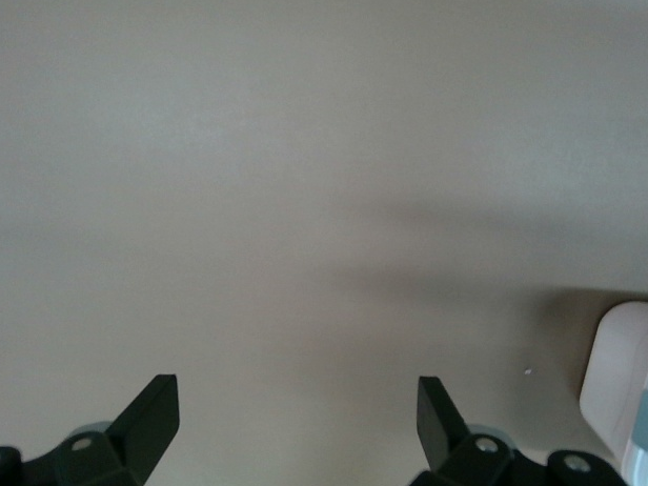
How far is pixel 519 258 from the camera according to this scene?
560mm

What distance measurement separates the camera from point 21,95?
533 mm

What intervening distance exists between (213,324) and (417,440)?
0.353 metres

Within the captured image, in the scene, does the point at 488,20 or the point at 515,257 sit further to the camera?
the point at 515,257

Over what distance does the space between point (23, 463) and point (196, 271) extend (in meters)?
0.481

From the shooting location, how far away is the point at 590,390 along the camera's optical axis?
1.831 ft

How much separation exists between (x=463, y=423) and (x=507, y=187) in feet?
1.603

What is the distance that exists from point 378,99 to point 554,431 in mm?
551

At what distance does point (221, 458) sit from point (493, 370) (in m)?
0.436

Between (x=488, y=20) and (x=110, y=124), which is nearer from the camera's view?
(x=488, y=20)

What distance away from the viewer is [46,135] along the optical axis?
1.779 ft

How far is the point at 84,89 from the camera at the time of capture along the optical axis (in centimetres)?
53.1

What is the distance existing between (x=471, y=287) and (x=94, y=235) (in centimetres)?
53.4

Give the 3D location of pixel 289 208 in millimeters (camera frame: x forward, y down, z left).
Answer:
(554, -46, 46)

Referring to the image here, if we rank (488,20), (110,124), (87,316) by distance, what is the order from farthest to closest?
(87,316) → (110,124) → (488,20)

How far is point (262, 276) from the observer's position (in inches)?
22.54

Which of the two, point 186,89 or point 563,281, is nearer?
point 186,89

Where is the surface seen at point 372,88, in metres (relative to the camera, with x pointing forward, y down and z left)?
(0.524, -0.198, -0.063)

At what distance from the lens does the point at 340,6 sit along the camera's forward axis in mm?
506

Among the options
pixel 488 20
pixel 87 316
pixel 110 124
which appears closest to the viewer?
pixel 488 20

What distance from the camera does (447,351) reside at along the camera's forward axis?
588 mm

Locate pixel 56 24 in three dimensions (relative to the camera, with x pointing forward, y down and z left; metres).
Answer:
(0.516, -0.279, 0.342)

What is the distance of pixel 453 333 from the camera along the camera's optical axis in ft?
1.910
